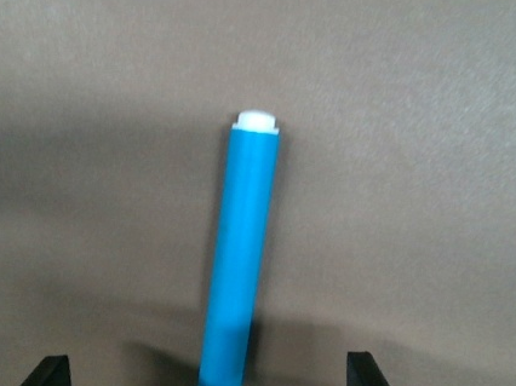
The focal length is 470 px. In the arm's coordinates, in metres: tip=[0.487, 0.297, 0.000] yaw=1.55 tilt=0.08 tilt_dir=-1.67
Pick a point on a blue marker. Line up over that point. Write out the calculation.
Blue marker: at (238, 288)
Going straight down, the gripper lands at: (209, 362)
Error right in the picture ≈ 0.011 m
Error up in the picture ≈ 0.028 m
Picture right, in the arm's axes = (cos(yaw), sin(yaw)) = (cos(1.55), sin(1.55)) = (0.021, 1.000)
Picture up, in the arm's axes = (-sin(yaw), cos(yaw)) = (-1.000, 0.021)
Move = error right * picture right + error up * picture up = 0.011 * (0.021, 1.000) + 0.028 * (-1.000, 0.021) = (-0.028, 0.012) m
Goal = tip + move = (0.487, 0.297) + (-0.028, 0.012) = (0.459, 0.309) m
Distance to move = sqrt((-0.028)^2 + 0.012^2) = 0.030 m
Already lined up (within 0.02 m)? 0.030 >= 0.02, so no
